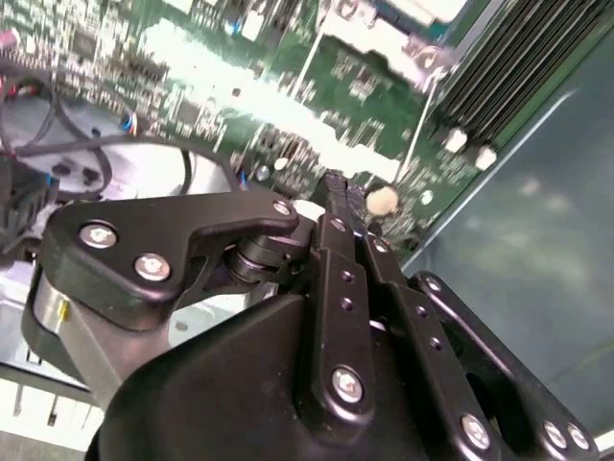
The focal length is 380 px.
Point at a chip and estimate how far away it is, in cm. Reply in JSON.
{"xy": [83, 42], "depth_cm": 19.0}
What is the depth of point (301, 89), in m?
0.20
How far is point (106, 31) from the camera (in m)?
0.19
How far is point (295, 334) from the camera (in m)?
0.08
